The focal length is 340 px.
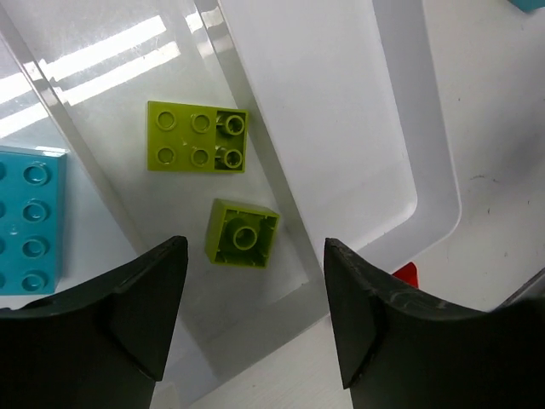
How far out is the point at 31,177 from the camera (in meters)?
0.14

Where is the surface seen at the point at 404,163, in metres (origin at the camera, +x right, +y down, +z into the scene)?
(0.097, -0.031, 0.234)

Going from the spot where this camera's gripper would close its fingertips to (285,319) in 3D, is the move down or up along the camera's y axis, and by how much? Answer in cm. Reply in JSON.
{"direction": "down", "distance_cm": 5.2}

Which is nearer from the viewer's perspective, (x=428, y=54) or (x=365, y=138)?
(x=428, y=54)

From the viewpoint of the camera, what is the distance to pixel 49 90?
0.15m

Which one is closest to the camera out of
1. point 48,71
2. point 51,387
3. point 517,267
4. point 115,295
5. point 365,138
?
point 51,387

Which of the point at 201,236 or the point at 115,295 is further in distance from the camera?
the point at 201,236

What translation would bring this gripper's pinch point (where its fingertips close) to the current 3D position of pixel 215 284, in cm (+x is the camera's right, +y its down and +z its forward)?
(-2.6, 2.9, 5.3)

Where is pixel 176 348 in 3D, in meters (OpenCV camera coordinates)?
(-0.055, 0.086, 0.203)

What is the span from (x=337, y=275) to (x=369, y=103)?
13.6cm

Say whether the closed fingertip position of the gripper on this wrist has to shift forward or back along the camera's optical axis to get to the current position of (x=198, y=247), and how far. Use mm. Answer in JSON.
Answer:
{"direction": "forward", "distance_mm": 43}

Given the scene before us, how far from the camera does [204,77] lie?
17.2 cm

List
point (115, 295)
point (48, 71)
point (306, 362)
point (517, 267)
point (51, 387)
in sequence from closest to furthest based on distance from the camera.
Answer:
point (51, 387) → point (115, 295) → point (48, 71) → point (306, 362) → point (517, 267)

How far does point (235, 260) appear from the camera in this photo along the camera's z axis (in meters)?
0.18

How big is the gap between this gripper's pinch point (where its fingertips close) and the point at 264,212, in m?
0.03

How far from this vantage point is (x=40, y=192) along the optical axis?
140 mm

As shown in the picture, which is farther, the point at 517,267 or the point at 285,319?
the point at 517,267

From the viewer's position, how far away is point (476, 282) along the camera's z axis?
0.982 ft

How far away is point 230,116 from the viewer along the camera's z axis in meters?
0.16

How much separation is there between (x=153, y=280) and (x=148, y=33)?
119mm

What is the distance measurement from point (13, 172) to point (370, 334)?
0.15 m

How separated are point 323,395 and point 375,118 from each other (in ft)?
0.70

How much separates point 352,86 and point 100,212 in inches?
6.37

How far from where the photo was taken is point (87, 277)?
17.4cm

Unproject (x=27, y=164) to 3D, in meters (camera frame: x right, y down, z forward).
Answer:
(-0.097, -0.018, 0.135)

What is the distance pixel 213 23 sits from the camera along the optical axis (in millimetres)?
167

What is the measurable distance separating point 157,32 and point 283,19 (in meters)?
0.07
